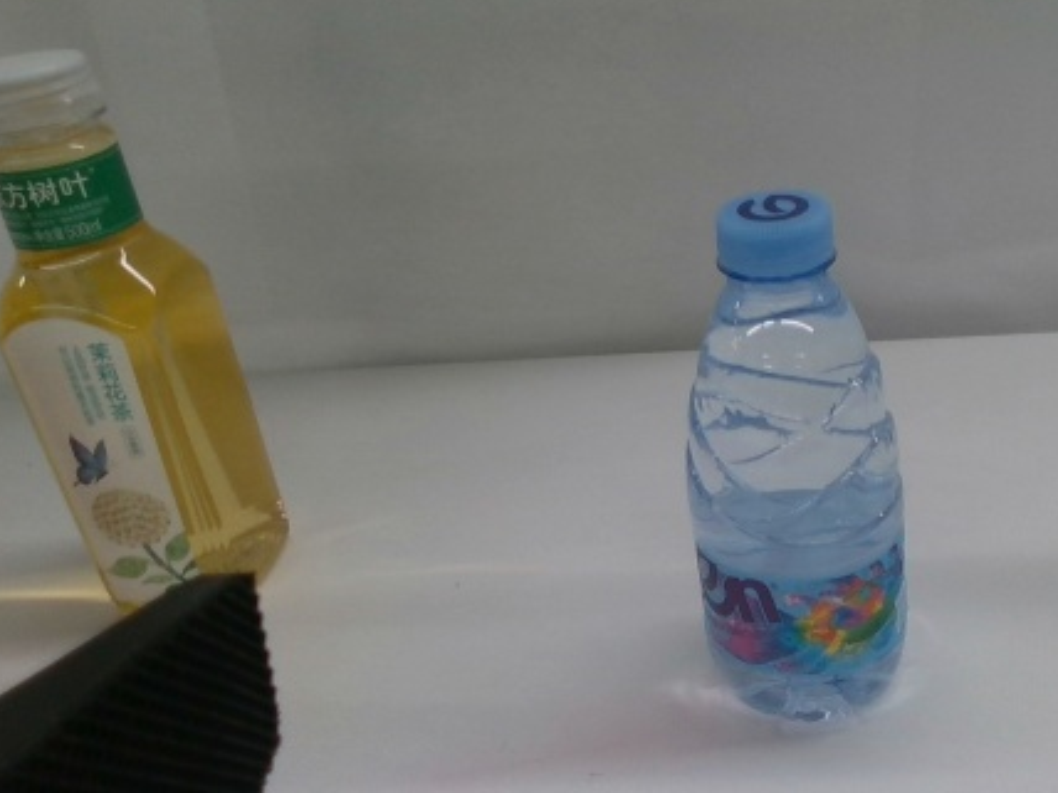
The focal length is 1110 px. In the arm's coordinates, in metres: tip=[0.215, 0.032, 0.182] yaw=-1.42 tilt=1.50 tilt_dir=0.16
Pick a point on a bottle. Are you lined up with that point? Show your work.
Bottle: pixel (794, 468)
Where the gripper would land if lowered straight down: below the image
Offset right in the image ≈ 0.016 m
Offset up in the image ≈ 0.172 m
Image right, in the arm's axes = (cos(yaw), sin(yaw)) = (cos(-1.42), sin(-1.42)) = (0.150, -0.989)
Image up, in the arm's axes = (-sin(yaw), cos(yaw)) = (0.989, 0.150)
Move = offset right · image right + offset up · image up = 0.016 · (0.150, -0.989) + 0.172 · (0.989, 0.150) = (0.173, 0.010) m
New position = tip + move = (0.215, 0.032) + (0.173, 0.010) = (0.388, 0.042) m
Length of the move = √(0.173² + 0.010²) = 0.173 m
Lined up (within 0.02 m)? 0.173 ≥ 0.02, so no
